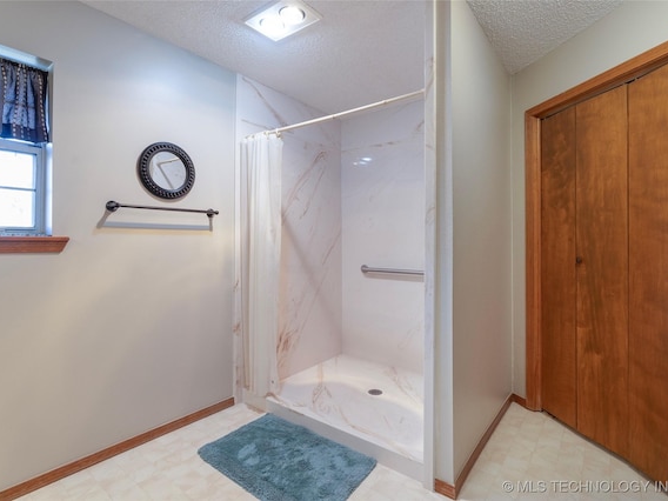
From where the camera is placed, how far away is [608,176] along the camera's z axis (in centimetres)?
180

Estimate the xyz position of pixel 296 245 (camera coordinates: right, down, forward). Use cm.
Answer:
(-31, -4, 291)

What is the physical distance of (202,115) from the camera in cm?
223

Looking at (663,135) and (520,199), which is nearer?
(663,135)

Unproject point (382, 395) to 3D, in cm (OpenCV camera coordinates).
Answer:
(36, 105, 249)

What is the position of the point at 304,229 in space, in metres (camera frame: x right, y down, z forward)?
(-0.25, -0.18, 2.96)

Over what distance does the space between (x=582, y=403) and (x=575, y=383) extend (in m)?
0.11

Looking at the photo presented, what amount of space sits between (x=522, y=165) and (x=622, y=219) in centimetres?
73

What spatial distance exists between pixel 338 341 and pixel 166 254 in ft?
6.06

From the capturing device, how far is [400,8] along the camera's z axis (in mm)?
1724

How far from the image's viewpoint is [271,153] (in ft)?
7.41

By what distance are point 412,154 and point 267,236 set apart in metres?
1.44

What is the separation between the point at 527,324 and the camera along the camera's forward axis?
229 cm

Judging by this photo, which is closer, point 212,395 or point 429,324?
point 429,324

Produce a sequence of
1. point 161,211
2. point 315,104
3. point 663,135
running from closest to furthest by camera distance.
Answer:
point 663,135, point 161,211, point 315,104

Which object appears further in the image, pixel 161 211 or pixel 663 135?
pixel 161 211

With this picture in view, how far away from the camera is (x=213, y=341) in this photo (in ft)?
7.57

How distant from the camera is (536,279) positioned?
2.23m

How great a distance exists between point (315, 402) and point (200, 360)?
32.0 inches

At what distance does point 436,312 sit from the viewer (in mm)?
1565

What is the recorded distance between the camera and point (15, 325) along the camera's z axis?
61.7 inches

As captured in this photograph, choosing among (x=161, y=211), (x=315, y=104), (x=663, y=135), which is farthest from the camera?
(x=315, y=104)

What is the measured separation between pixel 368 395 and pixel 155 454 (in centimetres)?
136
